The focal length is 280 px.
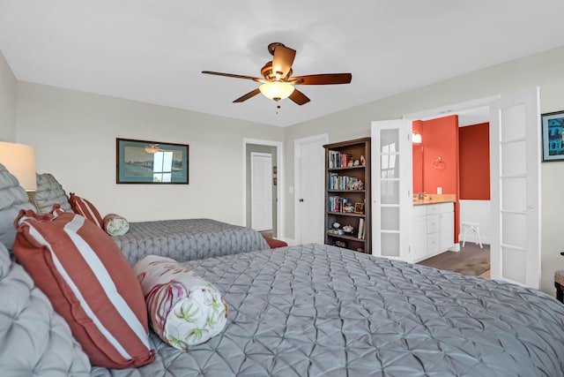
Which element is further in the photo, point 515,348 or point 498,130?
point 498,130

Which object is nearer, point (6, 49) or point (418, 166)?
point (6, 49)

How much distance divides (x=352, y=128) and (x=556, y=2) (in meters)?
2.66

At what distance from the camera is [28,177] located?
6.63 feet

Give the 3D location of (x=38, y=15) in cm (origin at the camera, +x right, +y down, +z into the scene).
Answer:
(-188, -133, 214)

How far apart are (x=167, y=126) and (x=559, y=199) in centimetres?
491

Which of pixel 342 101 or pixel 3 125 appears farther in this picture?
pixel 342 101

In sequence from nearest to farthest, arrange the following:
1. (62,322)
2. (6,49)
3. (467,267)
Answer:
(62,322) → (6,49) → (467,267)

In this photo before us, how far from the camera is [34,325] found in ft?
1.75

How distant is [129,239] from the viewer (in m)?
2.47

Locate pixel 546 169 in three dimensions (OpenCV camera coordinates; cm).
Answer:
(257, -18, 270)

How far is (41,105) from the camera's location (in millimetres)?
3502

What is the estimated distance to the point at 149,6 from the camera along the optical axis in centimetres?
203

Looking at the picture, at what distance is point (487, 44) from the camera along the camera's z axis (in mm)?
2580

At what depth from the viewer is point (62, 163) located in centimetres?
362

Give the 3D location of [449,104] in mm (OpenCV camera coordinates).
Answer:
(2038, -1016, 3369)

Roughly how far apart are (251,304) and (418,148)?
5807 mm

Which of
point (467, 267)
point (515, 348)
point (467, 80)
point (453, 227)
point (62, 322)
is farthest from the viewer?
point (453, 227)

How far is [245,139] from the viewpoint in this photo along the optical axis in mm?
5305

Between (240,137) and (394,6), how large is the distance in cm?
360

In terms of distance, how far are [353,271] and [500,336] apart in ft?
2.48

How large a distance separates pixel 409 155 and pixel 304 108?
1.80 meters

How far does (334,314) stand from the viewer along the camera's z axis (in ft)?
3.43
